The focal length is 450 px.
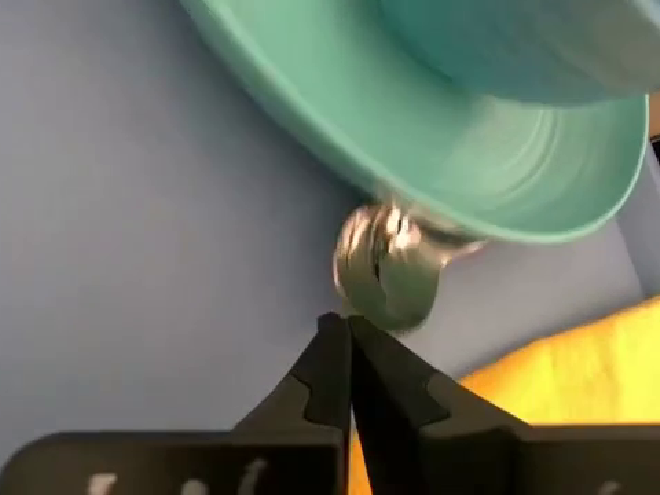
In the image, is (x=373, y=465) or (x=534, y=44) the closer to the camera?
(x=373, y=465)

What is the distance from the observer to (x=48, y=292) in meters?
0.099

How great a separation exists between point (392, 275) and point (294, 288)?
1.21 inches

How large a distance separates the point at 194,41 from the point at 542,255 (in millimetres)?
168

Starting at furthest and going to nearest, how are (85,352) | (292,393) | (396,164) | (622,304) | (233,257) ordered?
(622,304) > (396,164) > (233,257) > (85,352) > (292,393)

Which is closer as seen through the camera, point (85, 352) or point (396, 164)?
point (85, 352)

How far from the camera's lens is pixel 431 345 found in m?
0.156

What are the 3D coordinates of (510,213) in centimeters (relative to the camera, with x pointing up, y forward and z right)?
(1.2, 16.4, 6.4)

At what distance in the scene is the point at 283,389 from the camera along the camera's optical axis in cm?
6.8

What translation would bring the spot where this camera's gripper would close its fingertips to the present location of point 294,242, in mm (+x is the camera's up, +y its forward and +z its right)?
(22, 30, -14)

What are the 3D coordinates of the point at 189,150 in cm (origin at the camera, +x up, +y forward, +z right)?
(2.8, 12.7, -4.1)

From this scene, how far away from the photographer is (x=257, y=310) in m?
0.127

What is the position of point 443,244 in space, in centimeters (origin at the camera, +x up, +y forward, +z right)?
(0.1, 13.3, 3.3)

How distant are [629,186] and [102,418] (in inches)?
7.97

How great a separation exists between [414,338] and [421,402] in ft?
0.290

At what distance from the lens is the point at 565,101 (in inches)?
5.55

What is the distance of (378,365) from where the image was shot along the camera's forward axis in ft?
0.258

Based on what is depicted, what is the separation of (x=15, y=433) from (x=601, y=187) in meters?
0.211

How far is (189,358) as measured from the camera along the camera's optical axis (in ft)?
0.372

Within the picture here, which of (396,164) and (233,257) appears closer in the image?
(233,257)

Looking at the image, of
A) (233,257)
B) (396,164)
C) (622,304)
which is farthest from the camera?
(622,304)

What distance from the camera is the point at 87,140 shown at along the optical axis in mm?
111

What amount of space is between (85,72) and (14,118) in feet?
0.075

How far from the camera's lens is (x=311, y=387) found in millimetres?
69

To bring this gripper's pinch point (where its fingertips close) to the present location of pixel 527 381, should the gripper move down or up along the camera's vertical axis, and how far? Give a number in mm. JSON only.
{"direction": "down", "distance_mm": 28}

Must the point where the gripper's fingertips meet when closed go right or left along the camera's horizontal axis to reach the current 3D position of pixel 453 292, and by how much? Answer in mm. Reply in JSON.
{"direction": "right", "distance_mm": 43}

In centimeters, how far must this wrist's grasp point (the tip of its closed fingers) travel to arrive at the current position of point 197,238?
4.8
